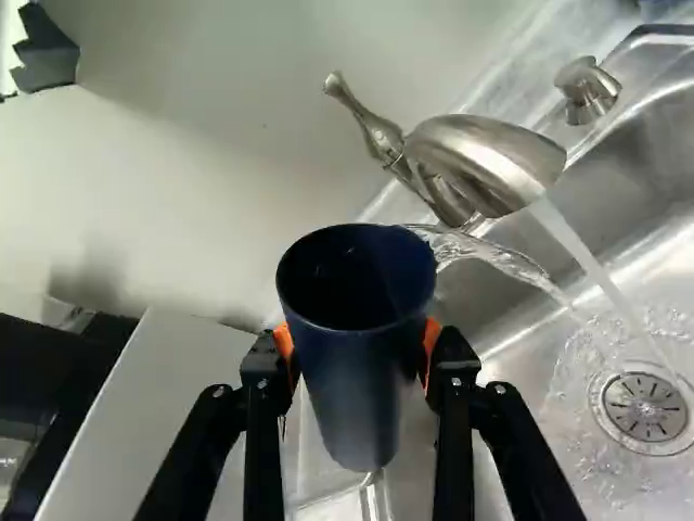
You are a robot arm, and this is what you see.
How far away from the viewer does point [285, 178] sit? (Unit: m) 0.437 metres.
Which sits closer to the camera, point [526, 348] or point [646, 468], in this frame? Point [646, 468].
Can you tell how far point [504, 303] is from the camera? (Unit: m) 0.447 metres.
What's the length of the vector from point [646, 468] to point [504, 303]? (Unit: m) 0.256 metres.
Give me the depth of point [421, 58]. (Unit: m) 0.354 metres.
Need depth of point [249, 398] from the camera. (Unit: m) 0.116 metres.
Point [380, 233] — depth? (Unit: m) 0.134 metres.
